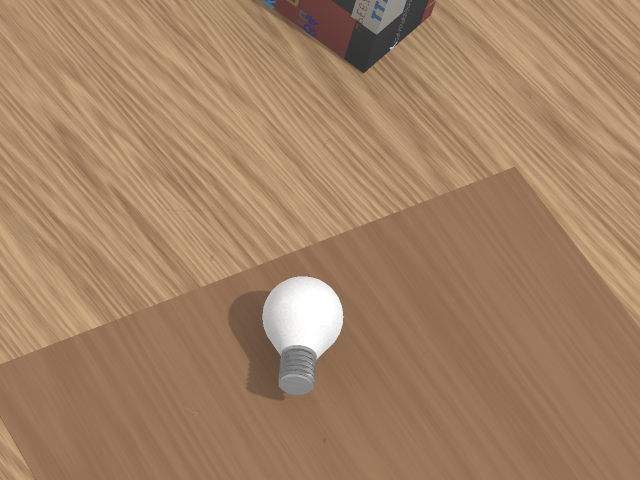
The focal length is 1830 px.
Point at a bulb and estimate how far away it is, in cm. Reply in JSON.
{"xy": [301, 328], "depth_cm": 70.1}
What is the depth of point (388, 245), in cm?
76.7
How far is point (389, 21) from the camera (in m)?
0.805
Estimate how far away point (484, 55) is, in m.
0.845
